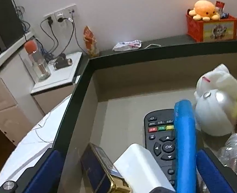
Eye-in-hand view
Prompt: For this photo, is the surface at column 80, row 52 or the black remote control at pixel column 162, row 134 closer to the camera?
Response: the black remote control at pixel column 162, row 134

Prompt: depth from camera for the dark-rimmed grey tray at pixel column 87, row 96
Measure in centimeters.
Response: 20.3 cm

Prompt: The surface at column 176, row 1 is how far from the camera? Measure in centimeters.
Response: 96.4 cm

